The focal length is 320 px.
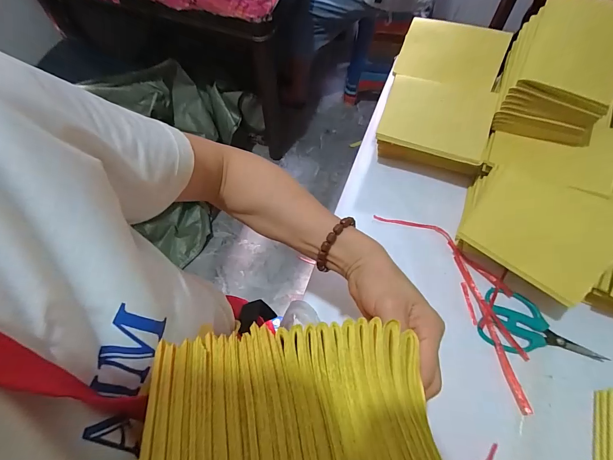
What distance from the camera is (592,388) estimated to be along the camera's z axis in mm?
399

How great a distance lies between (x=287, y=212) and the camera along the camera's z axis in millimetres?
298

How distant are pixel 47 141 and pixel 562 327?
22.98 inches

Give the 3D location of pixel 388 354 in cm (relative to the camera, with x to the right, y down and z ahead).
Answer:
(4.5, 6.8, 17.4)

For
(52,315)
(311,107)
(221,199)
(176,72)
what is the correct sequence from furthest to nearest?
1. (311,107)
2. (176,72)
3. (221,199)
4. (52,315)

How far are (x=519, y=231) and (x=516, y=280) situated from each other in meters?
0.077

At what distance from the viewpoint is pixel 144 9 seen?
3.439ft

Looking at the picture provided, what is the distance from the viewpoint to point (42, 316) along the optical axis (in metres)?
0.150

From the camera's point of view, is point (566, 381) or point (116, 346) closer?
point (116, 346)

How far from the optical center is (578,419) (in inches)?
15.24

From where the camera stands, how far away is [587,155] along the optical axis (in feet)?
1.495

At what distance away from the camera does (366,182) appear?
1.972ft

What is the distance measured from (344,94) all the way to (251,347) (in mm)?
1824

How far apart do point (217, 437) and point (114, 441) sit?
56mm

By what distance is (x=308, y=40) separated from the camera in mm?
1414

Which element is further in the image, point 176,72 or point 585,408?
point 176,72

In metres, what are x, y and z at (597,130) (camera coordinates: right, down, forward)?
(0.434, -0.149, 0.473)

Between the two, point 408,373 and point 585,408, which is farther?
point 585,408

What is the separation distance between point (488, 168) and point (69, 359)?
20.92 inches

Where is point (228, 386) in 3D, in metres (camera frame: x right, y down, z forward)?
(-0.040, 0.081, 0.162)

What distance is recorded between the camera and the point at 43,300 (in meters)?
0.150

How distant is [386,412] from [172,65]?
1.358 m

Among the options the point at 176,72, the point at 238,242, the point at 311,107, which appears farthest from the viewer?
the point at 311,107
